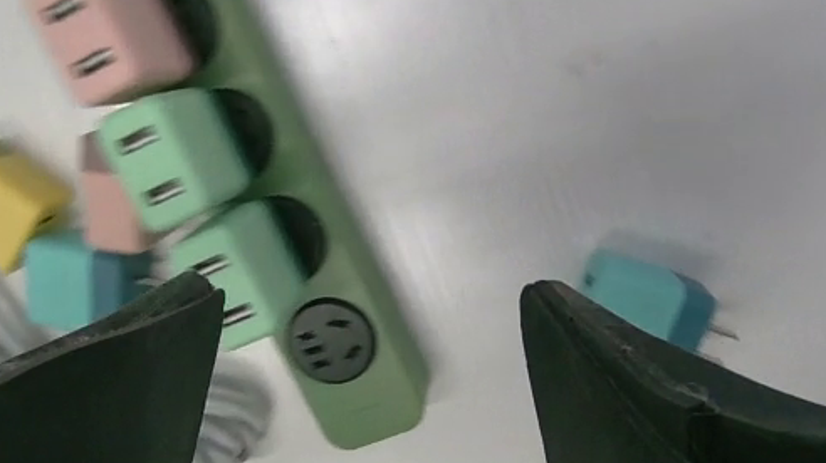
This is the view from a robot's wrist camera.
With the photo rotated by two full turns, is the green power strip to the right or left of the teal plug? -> left
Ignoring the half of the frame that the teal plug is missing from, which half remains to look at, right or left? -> right
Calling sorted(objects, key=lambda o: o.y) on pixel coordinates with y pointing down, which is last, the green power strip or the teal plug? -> the green power strip
